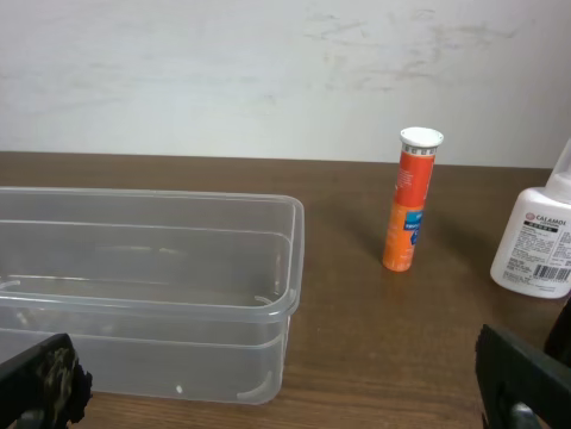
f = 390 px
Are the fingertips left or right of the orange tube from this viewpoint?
Left
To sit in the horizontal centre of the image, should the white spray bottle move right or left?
Left
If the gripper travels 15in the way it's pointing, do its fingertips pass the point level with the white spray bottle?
Yes
